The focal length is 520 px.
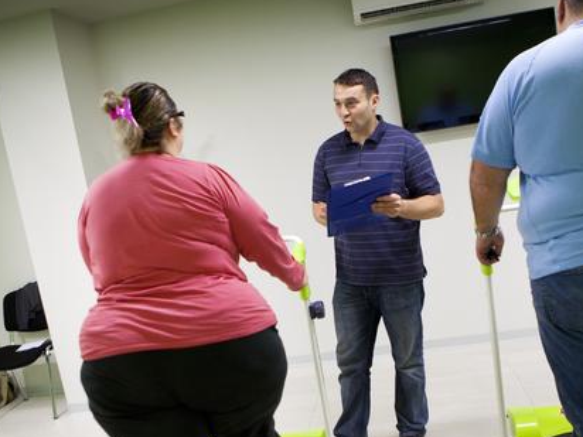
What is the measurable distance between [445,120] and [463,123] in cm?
11

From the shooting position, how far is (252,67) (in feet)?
11.3

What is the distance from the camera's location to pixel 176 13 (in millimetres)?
3477

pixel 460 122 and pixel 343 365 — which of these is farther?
pixel 460 122

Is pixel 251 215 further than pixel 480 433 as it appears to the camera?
No

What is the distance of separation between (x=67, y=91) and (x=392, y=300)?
7.81ft

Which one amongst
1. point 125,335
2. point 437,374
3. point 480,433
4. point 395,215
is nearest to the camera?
point 125,335

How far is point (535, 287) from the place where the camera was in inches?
48.5

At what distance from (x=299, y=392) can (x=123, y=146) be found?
227cm

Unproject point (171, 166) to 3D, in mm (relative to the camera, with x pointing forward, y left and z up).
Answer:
(1332, 301, 132)

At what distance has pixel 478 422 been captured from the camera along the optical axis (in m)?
2.48

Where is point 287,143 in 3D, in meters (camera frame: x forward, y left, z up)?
(3.47, 0.02, 0.50)

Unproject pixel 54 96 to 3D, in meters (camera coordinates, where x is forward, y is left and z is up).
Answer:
(3.25, 1.45, 0.74)

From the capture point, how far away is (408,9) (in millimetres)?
3078

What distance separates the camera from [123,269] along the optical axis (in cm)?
130

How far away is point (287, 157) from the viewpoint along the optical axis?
348 cm

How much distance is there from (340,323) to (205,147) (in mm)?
1819

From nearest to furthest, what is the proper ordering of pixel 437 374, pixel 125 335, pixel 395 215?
pixel 125 335
pixel 395 215
pixel 437 374

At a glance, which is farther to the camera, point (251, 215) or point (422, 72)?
point (422, 72)

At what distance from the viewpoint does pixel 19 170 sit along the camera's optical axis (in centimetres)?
336

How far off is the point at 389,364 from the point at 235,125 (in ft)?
6.16

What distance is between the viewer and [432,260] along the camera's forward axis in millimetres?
3400

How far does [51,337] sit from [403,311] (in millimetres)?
2509
